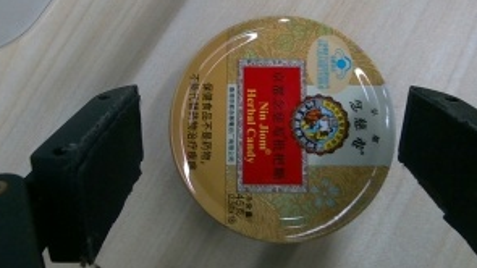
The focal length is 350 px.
Operator: From this view, does the round candy tin at pixel (282,131) appear narrower than 100 millimeters? Return a boolean.
Robot: true
Operator: If the robot picked up the round candy tin at pixel (282,131) and carried it over to the red label, would it move up or down in the image?
Robot: up
